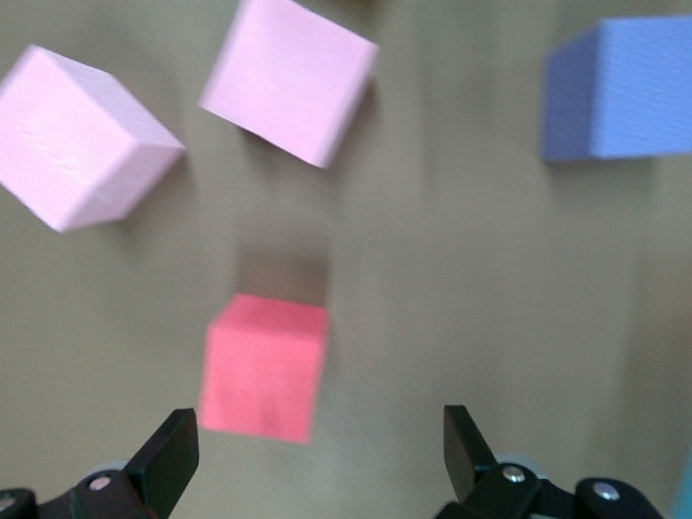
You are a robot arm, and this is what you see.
- is the surface at 521,268 closer than 20 centimeters to the camera
(Y/N)
- N
- is the surface at 425,377 closer than 54 centimeters to the camera
(Y/N)
- Y
- is the surface at 197,101 closer than 46 centimeters to the camera
(Y/N)
- Y
- is the surface at 641,487 closer than 20 centimeters to the camera
(Y/N)
- N
- is the surface at 586,201 closer than 38 centimeters to the camera
(Y/N)
- Y
- is the surface at 648,168 closer than 20 centimeters to the camera
(Y/N)
- N
